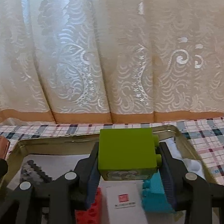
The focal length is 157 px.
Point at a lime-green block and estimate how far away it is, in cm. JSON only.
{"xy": [126, 150], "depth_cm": 10.0}
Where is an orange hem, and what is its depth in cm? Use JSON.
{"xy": [82, 118], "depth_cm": 35.7}
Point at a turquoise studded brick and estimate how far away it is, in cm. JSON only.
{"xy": [154, 195], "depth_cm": 14.2}
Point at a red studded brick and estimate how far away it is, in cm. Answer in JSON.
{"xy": [89, 216], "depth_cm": 14.2}
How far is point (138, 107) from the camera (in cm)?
34.8
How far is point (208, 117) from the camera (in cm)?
36.6
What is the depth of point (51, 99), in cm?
34.0
